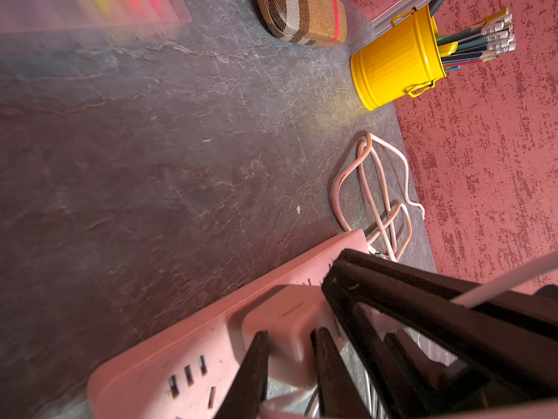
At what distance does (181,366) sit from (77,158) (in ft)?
0.32

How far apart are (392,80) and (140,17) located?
1.104 feet

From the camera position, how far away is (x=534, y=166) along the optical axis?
1.529ft

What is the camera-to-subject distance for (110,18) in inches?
4.69

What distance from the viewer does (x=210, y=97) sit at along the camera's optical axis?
168 mm

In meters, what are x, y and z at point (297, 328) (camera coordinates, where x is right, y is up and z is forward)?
(0.007, -0.043, 0.091)

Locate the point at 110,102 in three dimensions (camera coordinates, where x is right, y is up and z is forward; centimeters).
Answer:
(-8.5, 5.1, 12.4)

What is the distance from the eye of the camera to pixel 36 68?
106 millimetres

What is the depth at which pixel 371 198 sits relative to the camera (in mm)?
317

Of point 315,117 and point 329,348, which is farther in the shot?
point 315,117

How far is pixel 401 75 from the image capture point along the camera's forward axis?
13.10 inches

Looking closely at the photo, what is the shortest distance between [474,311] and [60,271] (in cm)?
15.7

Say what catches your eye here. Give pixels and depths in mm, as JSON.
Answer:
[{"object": "white charger adapter", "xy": [286, 318], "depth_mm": 97}, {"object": "pale power strip", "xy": [163, 362], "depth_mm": 97}]

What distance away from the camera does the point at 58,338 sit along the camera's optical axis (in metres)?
0.10

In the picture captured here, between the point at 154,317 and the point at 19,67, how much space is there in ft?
0.38

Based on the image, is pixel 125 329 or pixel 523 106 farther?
pixel 523 106

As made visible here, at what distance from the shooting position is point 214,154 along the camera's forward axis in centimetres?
16.3

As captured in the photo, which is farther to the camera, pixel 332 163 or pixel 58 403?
pixel 332 163
